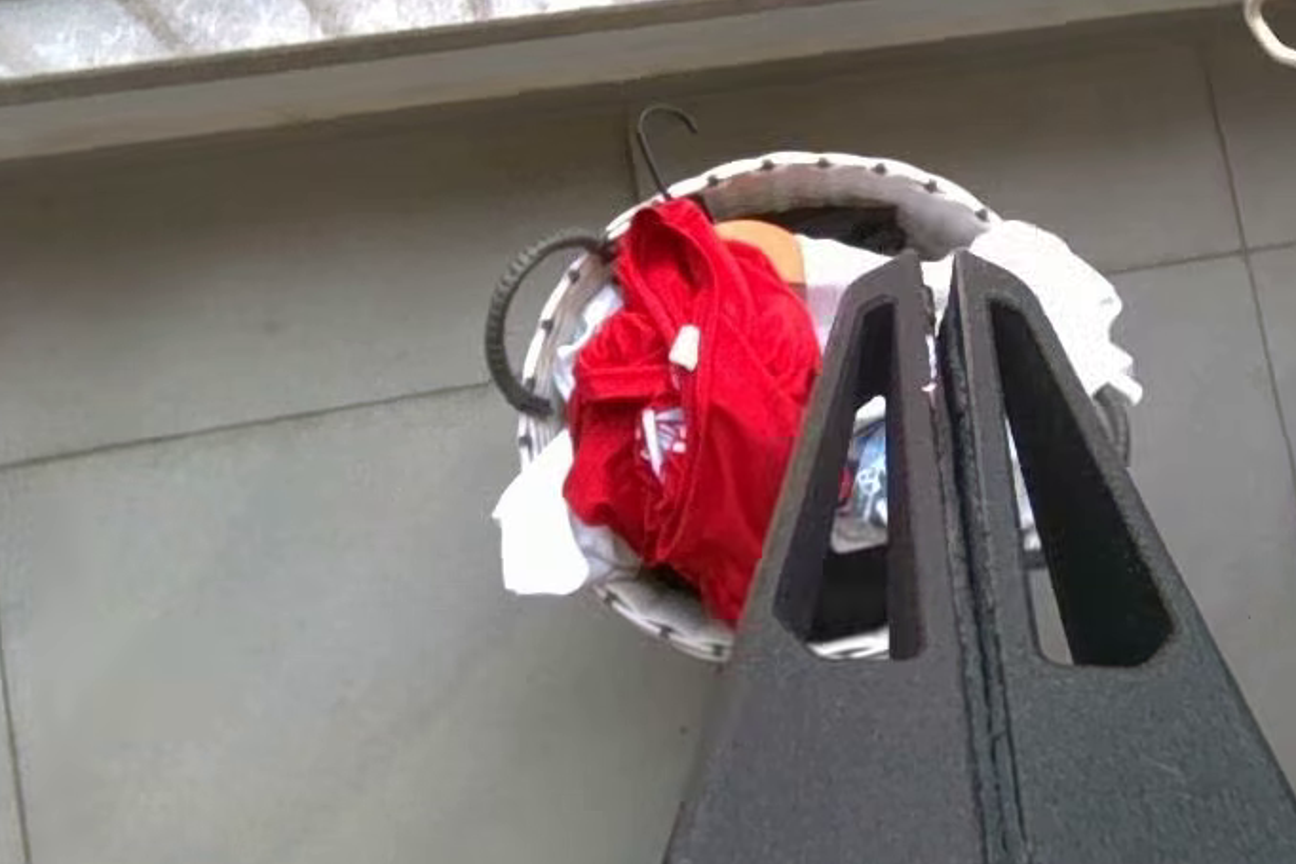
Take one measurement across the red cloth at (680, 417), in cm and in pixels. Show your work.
True size ≈ 21.4 cm
Endpoints: (638, 554), (734, 244)
Size in pixels = √((734 − 638)² + (554 − 244)²) = 325 px
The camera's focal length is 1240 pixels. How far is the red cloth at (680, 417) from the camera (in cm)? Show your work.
Depth = focal length × true size / size in pixels = 1240 × 21.4 / 325 = 81.6 cm
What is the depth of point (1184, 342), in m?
1.321
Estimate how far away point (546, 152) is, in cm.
121.5
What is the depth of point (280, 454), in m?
1.149
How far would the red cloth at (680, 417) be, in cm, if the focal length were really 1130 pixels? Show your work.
Depth = focal length × true size / size in pixels = 1130 × 21.4 / 325 = 74.4 cm
